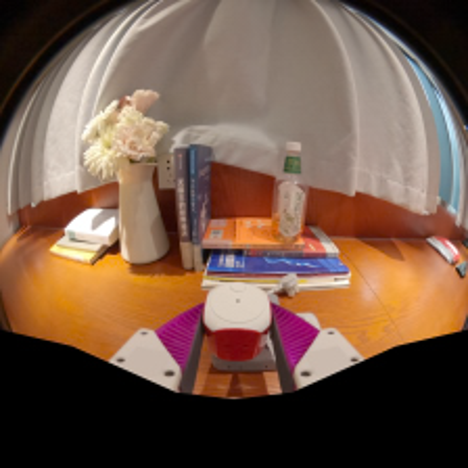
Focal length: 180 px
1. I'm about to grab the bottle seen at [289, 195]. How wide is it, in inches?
Approximately 2.3 in
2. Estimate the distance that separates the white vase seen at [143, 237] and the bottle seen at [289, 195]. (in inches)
Approximately 12.1 in
